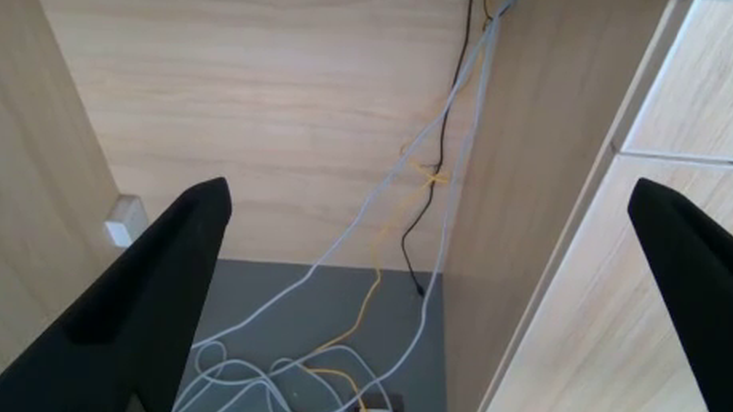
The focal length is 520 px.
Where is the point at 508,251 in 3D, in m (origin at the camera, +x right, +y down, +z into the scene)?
(0.186, 0.060, 0.680)

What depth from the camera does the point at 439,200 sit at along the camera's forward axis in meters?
1.14

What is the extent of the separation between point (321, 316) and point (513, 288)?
0.68m

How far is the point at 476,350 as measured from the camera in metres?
0.84

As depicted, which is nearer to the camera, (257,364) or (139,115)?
(139,115)

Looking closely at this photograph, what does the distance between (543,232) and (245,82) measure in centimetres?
63.9

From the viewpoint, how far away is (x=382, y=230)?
123.1 cm

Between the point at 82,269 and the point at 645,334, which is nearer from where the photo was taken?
the point at 645,334

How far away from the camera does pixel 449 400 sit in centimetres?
106.3

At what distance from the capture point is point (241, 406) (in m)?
1.12

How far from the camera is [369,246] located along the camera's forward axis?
1.27 meters

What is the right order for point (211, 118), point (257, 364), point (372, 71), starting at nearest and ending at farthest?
1. point (372, 71)
2. point (211, 118)
3. point (257, 364)

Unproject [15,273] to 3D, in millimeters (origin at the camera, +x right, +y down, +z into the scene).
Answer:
(-565, 110, 894)

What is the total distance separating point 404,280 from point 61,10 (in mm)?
871

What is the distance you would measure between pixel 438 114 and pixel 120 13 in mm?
563

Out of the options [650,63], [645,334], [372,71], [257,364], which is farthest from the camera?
[257,364]

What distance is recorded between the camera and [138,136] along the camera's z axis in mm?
1093

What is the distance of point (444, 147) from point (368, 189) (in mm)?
201

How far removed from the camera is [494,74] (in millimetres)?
851

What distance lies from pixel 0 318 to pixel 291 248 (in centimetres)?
59.1

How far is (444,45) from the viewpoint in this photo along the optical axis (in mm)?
887

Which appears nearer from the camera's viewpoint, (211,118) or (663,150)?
(663,150)

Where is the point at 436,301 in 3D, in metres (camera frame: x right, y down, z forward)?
(0.171, 0.229, 1.261)
